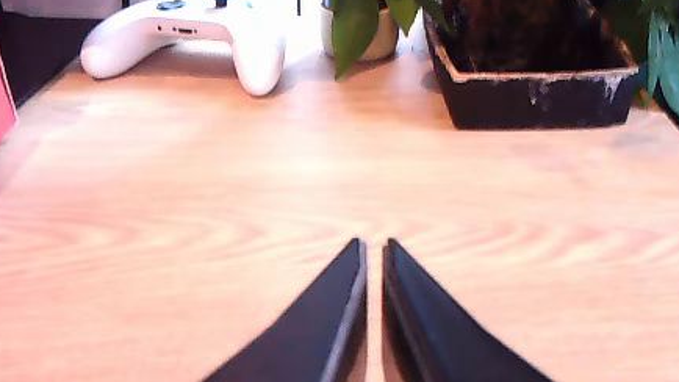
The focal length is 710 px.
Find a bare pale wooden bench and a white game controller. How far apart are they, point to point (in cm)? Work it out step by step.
Bare pale wooden bench: at (323, 199), depth ≈ 40.7 cm
White game controller: at (188, 32), depth ≈ 55.4 cm
Difference in the image plane ≈ 15.8 cm
Depth difference = 55.4 - 40.7 = 14.7 cm
Total distance = √(difference in the image plane² + depth difference²) = √(15.8² + 14.7²) = 21.6 cm
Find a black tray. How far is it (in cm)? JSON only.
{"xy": [532, 83], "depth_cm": 45.9}
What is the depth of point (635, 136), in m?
0.471
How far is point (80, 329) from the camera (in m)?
0.320
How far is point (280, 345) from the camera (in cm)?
9.1
